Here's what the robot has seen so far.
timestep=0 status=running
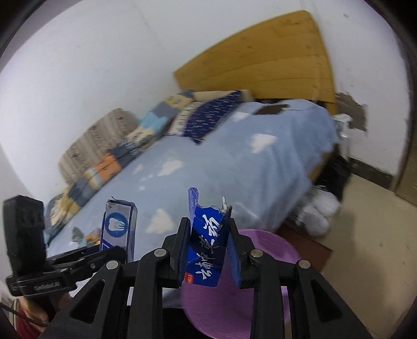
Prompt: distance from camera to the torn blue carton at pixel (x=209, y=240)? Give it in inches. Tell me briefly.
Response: Estimated at 4.5 inches.

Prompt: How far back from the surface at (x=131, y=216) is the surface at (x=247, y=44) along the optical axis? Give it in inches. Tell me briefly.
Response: The surface at (x=247, y=44) sits 15.2 inches further back.

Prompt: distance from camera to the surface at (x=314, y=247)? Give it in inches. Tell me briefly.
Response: Looks like 15.7 inches.

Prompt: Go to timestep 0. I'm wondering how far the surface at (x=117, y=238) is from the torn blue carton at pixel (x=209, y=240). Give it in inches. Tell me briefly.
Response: That's roughly 3.9 inches.

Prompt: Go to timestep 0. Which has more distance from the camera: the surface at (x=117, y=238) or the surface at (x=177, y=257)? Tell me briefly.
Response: The more distant is the surface at (x=117, y=238).

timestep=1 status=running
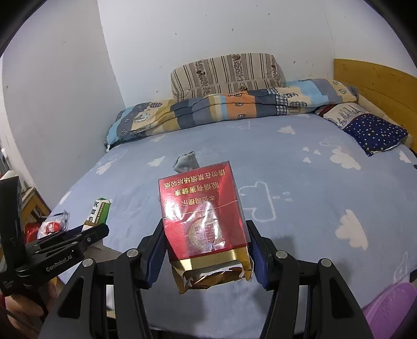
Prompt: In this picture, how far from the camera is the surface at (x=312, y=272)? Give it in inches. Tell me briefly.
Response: Roughly 2.4 inches from the viewpoint.

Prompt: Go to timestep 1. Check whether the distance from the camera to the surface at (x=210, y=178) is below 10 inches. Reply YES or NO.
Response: YES

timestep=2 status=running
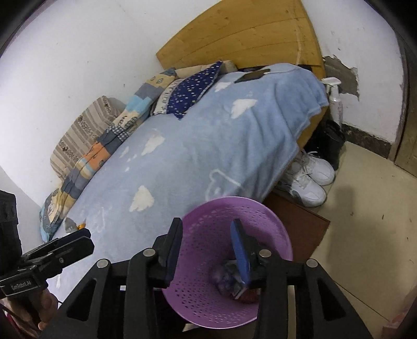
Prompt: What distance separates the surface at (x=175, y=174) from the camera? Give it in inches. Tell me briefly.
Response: Close to 15.4 inches.

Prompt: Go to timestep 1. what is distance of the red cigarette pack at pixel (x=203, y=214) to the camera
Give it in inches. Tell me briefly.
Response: Looks like 4.1 inches.

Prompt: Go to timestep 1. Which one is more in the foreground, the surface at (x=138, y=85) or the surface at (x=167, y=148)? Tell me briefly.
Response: The surface at (x=167, y=148).

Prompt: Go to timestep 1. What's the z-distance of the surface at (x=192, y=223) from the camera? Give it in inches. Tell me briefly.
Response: Maybe 4.0 inches.

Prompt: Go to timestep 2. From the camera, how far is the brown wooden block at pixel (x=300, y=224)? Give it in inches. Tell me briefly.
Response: I'd say 16.1 inches.

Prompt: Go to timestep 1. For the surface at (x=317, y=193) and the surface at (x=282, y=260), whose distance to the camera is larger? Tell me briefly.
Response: Farther: the surface at (x=317, y=193)

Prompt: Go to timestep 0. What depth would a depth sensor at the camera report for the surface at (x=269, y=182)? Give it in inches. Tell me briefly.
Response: Looks like 14.6 inches.

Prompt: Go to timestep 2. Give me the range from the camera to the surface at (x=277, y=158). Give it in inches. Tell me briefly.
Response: Depth: 13.8 inches.

